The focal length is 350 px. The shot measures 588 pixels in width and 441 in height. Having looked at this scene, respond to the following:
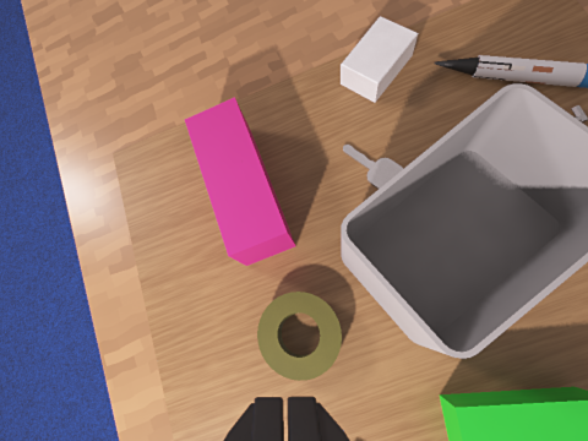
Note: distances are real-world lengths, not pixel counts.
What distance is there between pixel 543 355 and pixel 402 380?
0.097 m

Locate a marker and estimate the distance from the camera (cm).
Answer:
[528,70], 29.9 cm

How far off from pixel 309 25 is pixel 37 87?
178.0cm

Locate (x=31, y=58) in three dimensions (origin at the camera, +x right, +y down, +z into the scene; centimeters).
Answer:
(-128.8, -79.5, 162.9)

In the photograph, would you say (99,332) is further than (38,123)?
No

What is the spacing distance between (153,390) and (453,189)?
0.972 ft

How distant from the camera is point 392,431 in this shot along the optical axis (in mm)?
256

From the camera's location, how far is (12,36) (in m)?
1.687

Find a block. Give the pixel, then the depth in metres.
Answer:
[533, 415], 0.218 metres

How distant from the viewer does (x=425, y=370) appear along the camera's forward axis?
26.4 cm

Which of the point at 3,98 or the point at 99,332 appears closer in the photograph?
the point at 99,332

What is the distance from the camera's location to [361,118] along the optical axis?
324mm

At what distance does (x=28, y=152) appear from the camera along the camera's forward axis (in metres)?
1.482

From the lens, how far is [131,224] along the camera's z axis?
32.6 cm

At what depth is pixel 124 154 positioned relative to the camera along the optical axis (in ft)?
1.139

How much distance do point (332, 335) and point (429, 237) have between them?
10.9 centimetres

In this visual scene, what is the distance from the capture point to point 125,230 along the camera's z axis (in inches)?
12.81

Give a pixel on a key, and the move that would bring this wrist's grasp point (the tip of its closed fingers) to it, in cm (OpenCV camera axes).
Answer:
(375, 169), offset (7.1, -10.0, 20.3)

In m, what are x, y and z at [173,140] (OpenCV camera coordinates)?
(-0.122, -0.081, 0.344)

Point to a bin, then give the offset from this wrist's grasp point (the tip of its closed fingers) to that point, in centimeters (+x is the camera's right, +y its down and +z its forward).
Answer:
(493,221), offset (15.6, -5.6, 18.0)
